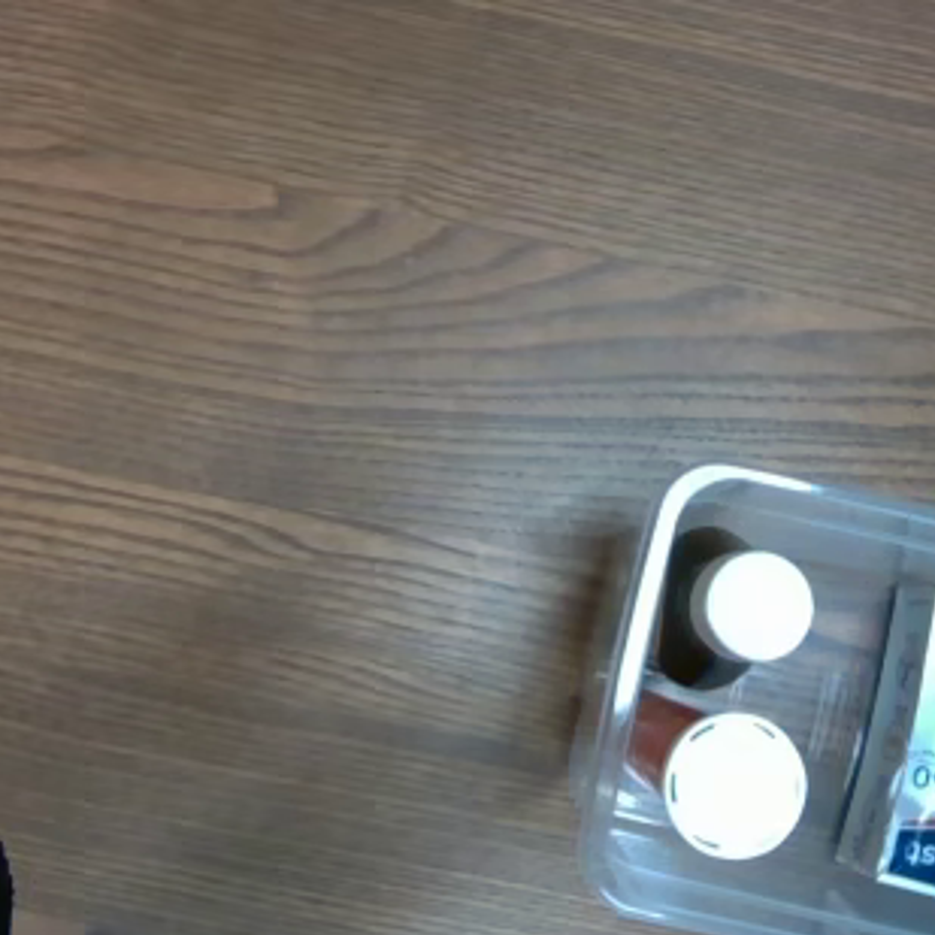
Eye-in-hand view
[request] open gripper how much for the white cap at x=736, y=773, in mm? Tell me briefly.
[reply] Side to side, the width of the white cap at x=736, y=773 is about 34 mm.
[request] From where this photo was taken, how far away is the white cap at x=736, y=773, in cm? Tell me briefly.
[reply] Seen from the camera, the white cap at x=736, y=773 lies at a depth of 23.2 cm.
